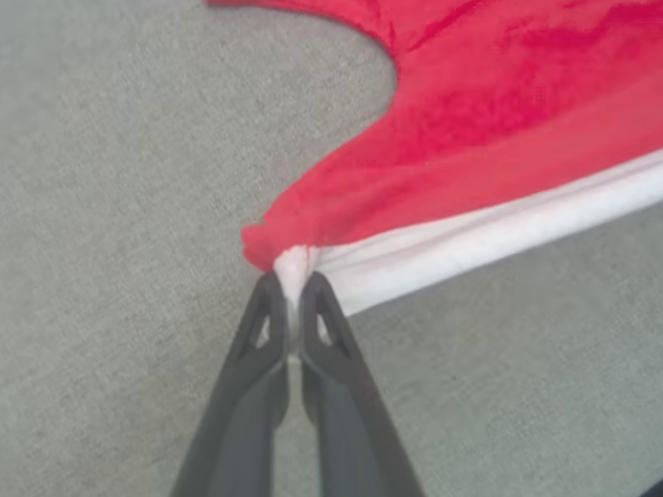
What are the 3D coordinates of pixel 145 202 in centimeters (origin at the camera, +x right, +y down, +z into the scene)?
(-8.2, -2.0, 20.4)

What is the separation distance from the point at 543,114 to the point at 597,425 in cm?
13.6

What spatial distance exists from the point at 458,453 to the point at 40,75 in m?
0.258

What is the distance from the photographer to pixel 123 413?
0.190 meters

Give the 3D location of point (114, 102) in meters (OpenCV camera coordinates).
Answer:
(-0.101, -0.068, 0.213)

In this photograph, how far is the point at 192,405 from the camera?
19.1 cm

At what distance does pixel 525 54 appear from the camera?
0.213 meters

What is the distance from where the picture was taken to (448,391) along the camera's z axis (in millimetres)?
200

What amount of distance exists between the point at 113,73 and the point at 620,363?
0.266 metres

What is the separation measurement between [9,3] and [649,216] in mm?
328

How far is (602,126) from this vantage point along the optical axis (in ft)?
0.630

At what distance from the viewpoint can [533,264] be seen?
0.209 metres

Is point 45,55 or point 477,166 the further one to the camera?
point 45,55

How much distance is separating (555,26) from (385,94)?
0.266 feet

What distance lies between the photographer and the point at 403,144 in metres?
0.203

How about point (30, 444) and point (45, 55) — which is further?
point (45, 55)

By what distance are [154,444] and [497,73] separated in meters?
0.216

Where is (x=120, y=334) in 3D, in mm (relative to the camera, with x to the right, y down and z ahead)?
(-89, 36, 194)

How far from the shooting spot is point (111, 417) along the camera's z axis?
18.9cm

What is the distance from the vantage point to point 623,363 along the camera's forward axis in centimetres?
21.1
